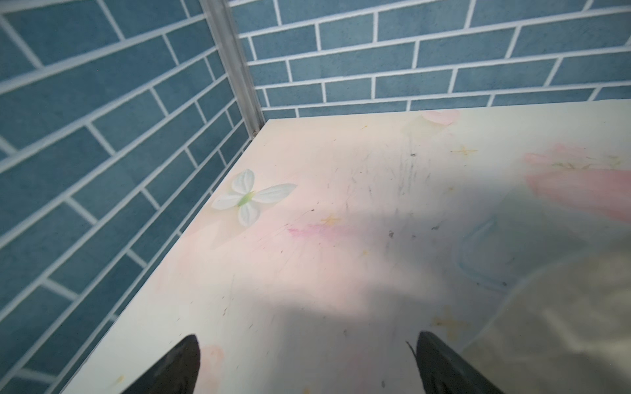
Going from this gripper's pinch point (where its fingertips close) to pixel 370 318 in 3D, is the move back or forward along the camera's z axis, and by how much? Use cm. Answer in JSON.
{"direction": "forward", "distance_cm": 8.0}

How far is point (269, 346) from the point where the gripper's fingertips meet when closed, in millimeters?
97

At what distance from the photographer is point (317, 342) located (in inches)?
6.69

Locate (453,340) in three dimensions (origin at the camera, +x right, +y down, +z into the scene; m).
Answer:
(0.103, 0.083, 0.154)

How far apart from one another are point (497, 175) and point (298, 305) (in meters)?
0.258

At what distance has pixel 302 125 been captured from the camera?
1.362 ft

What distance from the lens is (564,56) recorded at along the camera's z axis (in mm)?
300

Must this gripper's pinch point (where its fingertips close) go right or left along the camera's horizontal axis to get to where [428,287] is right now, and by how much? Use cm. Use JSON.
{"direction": "right", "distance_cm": 10.0}

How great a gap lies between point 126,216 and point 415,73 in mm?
453

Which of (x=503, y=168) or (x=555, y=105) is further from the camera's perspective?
(x=555, y=105)

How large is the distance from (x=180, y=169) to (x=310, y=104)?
0.255 meters

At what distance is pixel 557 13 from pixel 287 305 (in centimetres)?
45.6

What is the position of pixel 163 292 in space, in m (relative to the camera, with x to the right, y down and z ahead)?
(-0.147, 0.075, 0.225)

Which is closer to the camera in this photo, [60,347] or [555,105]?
[60,347]

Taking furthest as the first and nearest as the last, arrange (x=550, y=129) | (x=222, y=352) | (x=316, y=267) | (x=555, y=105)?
(x=555, y=105)
(x=550, y=129)
(x=316, y=267)
(x=222, y=352)

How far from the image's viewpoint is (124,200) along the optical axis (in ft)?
0.866

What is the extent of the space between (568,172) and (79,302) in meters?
0.533

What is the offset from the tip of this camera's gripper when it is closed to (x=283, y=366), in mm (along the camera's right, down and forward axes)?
(-17, 55, 69)

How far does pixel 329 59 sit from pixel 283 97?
4.19 inches

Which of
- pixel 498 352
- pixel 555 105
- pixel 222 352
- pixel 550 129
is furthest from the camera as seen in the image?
pixel 555 105

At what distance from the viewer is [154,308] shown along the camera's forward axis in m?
0.215

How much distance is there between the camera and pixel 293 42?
0.361 metres

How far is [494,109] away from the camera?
13.26 inches

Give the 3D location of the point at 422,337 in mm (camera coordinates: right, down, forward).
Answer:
(46, 46, 87)

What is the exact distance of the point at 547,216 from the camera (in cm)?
20.5

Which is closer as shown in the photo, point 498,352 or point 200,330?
point 498,352

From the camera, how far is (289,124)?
42.7 cm
